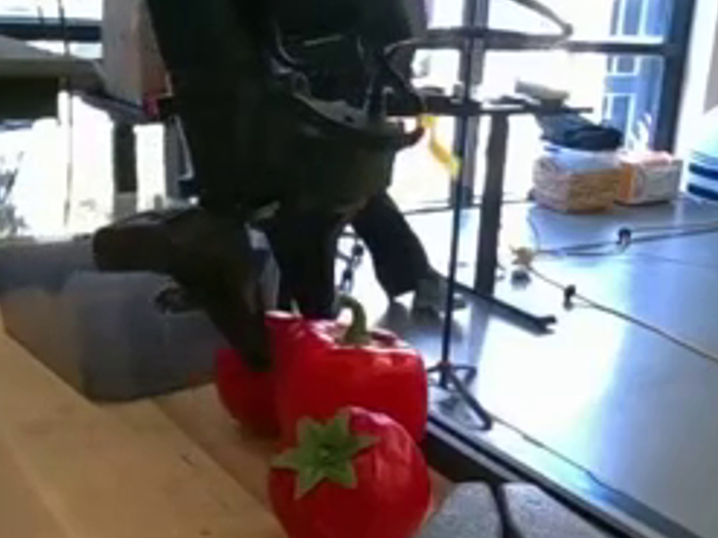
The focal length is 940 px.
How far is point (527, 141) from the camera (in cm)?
488.3
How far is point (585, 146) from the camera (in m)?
5.078
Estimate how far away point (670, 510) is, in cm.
223.1
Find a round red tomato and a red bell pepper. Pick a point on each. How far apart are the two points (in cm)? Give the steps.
Round red tomato: pixel (350, 478), depth ≈ 38.6 cm
Red bell pepper: pixel (350, 364), depth ≈ 44.7 cm
Difference in the image plane ≈ 4.7 cm
Depth difference = 44.7 - 38.6 = 6.1 cm
Straight-line distance = √(difference in the image plane² + depth difference²) = √(4.7² + 6.1²) = 7.7 cm
